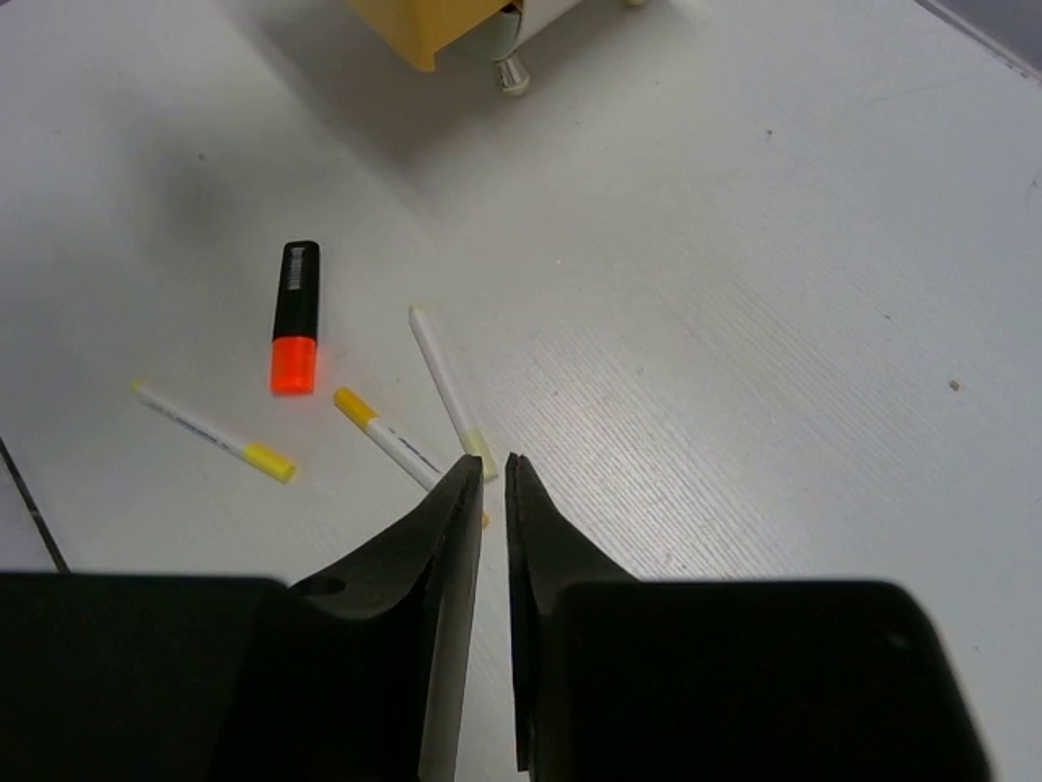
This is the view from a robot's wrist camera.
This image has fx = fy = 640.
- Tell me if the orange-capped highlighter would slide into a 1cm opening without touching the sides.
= No.
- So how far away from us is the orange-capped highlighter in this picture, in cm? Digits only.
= 39.5
